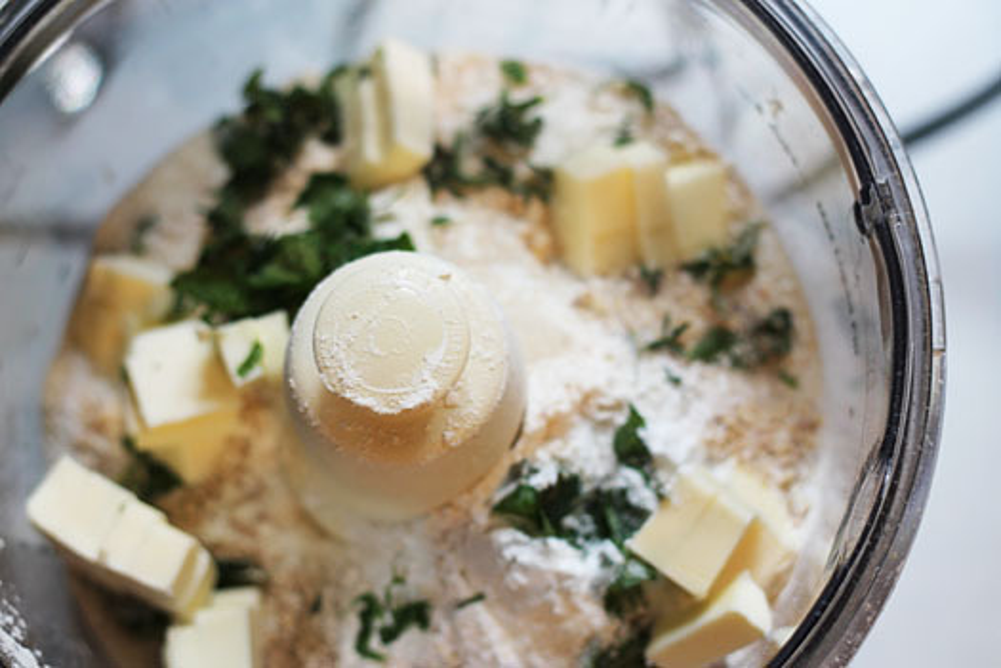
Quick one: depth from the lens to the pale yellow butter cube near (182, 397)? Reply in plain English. The camera is separated from the pale yellow butter cube near (182, 397) by 0.257 m.
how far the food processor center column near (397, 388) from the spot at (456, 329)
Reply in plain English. The Euclidean distance from the food processor center column near (397, 388) to the spot at (456, 329) measures 0.013 m.
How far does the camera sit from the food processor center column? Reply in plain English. The food processor center column appears at a camera distance of 0.227 m.
